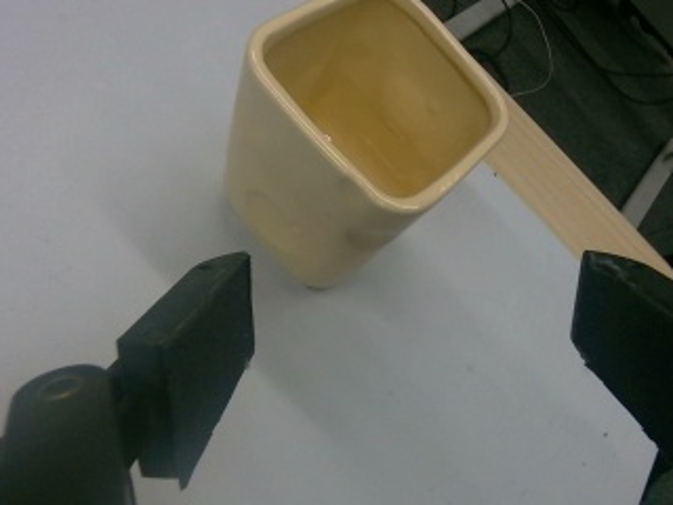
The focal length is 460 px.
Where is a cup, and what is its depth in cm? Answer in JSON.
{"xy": [371, 118], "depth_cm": 22.9}
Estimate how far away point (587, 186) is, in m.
0.378
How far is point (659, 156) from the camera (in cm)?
149.9
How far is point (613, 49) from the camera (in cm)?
172.7
